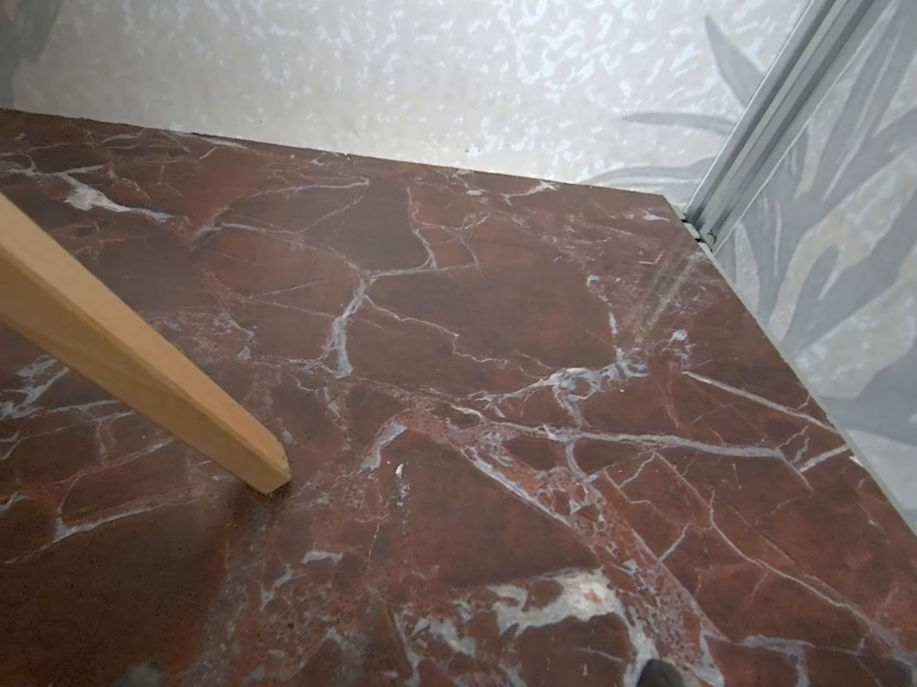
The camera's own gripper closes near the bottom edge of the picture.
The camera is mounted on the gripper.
Hey, is the hand aimed at the slanted wooden easel leg located at (31, 280) to within about 4 centimeters? Answer: no
In the approach direction, what's the distance between the fingertips and the slanted wooden easel leg located at (31, 280)? Tell me briefly. Answer: 3.5 centimeters along the approach axis.
